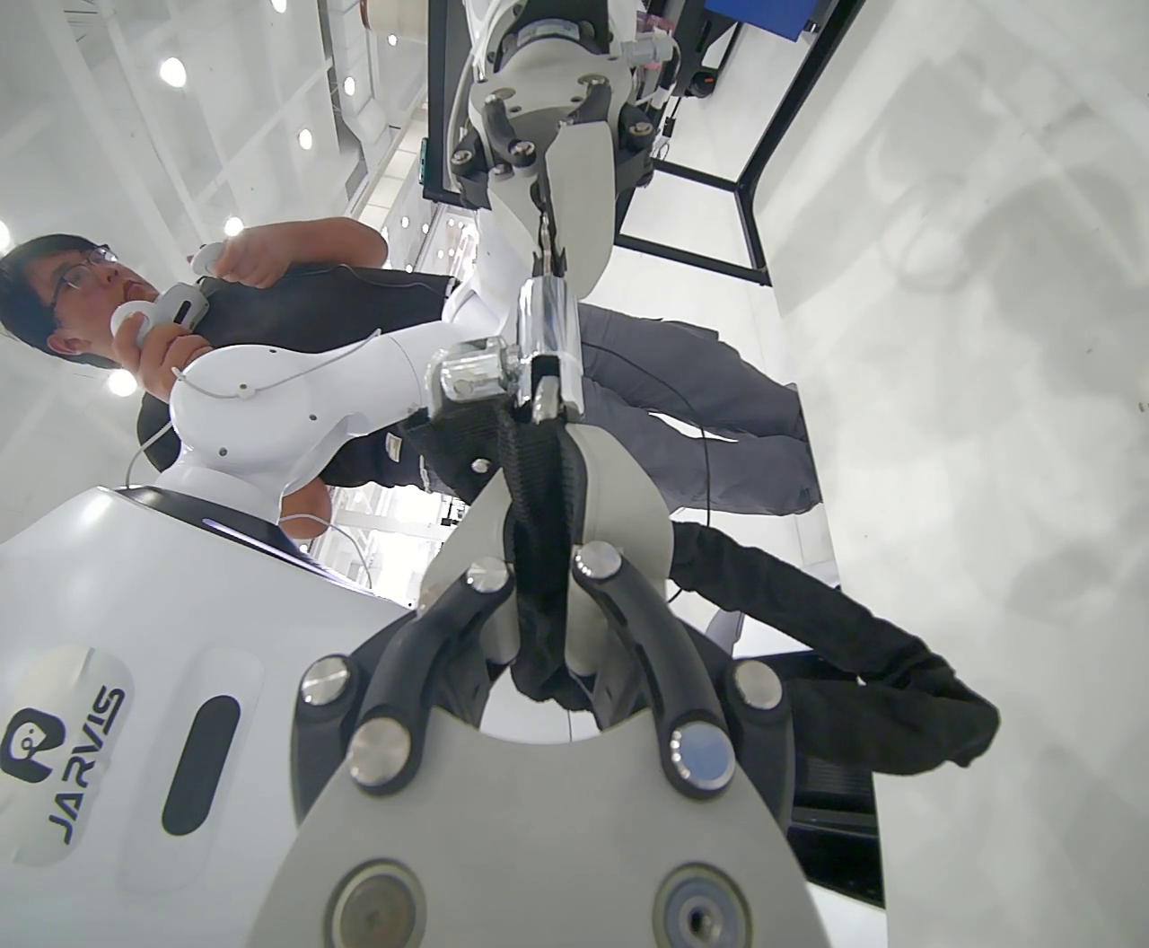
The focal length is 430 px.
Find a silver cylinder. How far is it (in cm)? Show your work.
Location: (548, 307)
Endpoints: (520, 348), (580, 348)
Apparent span = 580 - 520 = 60 px
Real span ≈ 1.7 cm
Distance from the camera = focal length * real span / apparent span = 430 * 1.7 / 60 = 12.2 cm
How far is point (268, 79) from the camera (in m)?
3.567
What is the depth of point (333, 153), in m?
4.332
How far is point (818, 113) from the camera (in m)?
0.447
